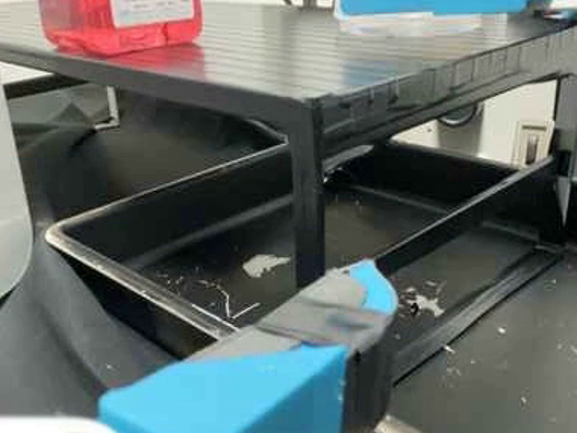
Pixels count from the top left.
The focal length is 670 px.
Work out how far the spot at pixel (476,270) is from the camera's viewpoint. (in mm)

Its depth is about 472 millimeters.

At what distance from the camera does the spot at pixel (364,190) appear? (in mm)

Close to 619 millimeters.

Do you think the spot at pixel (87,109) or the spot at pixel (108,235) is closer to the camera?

The spot at pixel (108,235) is nearer the lens.

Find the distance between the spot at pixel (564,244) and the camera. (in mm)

It's about 491 millimeters away.

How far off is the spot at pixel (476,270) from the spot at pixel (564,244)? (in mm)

Close to 71 millimeters.

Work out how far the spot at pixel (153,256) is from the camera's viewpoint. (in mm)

Its depth is about 504 millimeters.

